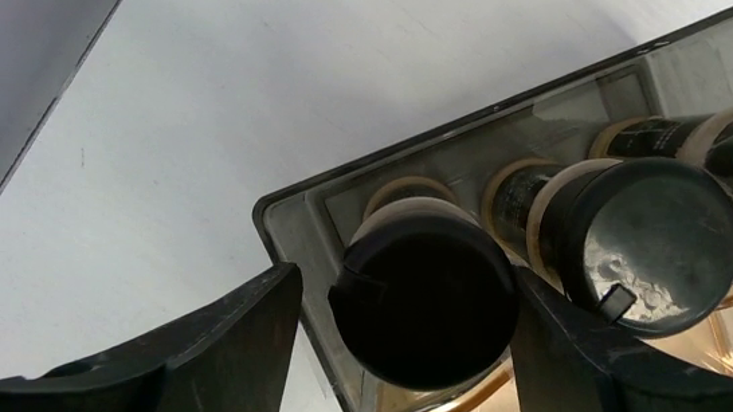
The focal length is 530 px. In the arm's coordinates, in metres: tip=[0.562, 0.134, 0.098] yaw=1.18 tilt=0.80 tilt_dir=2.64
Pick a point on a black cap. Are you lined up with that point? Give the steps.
Black cap: pixel (422, 298)
Spot straight below the gripper: (400, 276)
Offset right in the picture ≈ 0.002 m
Offset up in the picture ≈ 0.003 m
Picture right, in the arm's axes = (cos(yaw), sin(yaw)) = (cos(1.18), sin(1.18)) = (0.381, 0.925)
Picture up, in the arm's axes = (-sin(yaw), cos(yaw)) = (-0.925, 0.381)
Move = offset right × picture right + offset up × picture up = 0.002 × (0.381, 0.925) + 0.003 × (-0.925, 0.381) = (-0.002, 0.003) m
New position = tip + move = (0.562, 0.134) + (-0.002, 0.003) = (0.560, 0.137) m
Distance to move = √((-0.002)² + 0.003²) = 0.004 m
Lined up (within 0.02 m)? 0.004 < 0.02, so yes
